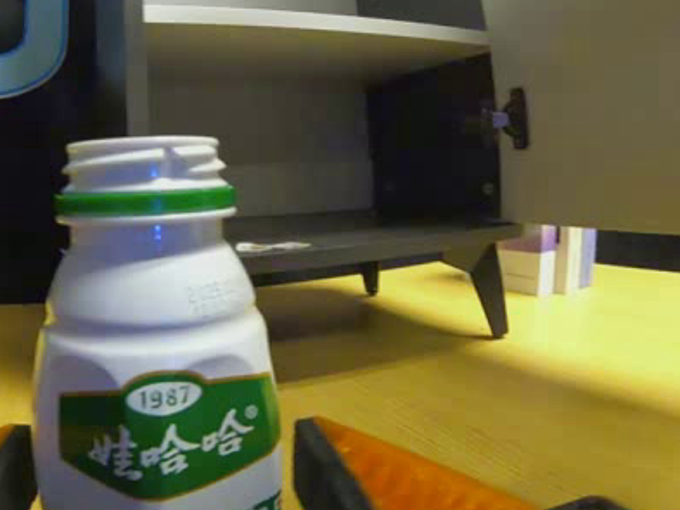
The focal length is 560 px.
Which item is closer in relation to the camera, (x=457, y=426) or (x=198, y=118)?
(x=457, y=426)

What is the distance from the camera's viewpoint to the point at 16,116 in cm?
66.0

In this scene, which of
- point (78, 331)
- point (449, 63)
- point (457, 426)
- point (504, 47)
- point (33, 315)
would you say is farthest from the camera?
point (33, 315)

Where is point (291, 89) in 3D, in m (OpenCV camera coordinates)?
(-0.055, -0.237, 0.672)

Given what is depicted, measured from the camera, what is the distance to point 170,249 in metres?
0.11

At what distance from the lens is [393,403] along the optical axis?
0.46m

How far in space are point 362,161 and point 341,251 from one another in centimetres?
32.1

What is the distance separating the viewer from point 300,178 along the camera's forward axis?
704 mm

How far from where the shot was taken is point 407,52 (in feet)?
1.66

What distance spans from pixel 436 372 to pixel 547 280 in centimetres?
32.4

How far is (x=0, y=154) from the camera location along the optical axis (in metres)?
0.66

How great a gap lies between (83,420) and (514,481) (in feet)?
1.02

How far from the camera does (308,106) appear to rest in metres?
0.69

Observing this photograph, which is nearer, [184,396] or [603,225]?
[184,396]

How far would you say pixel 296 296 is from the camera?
784 millimetres

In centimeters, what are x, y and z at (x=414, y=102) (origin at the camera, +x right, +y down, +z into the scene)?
(9.6, -19.9, 63.9)

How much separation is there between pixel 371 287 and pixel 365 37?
0.45 m
